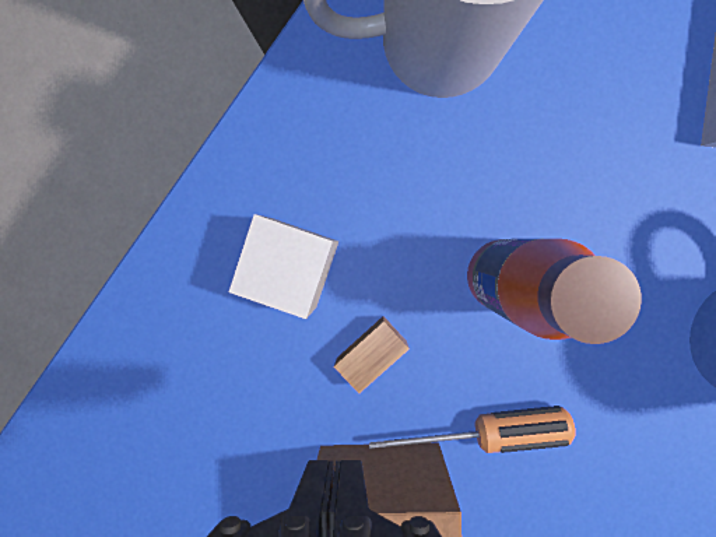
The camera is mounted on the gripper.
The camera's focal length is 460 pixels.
- farther one between the bottle @ (555, 288) and the screwdriver @ (509, 431): The screwdriver.
- the spot at pixel (69, 278) depth from viewpoint: 946mm.
- the box @ (404, 483) distance from viewpoint: 230mm.
- distance from the bottle @ (555, 288) to the screwdriver @ (509, 431): 126mm.
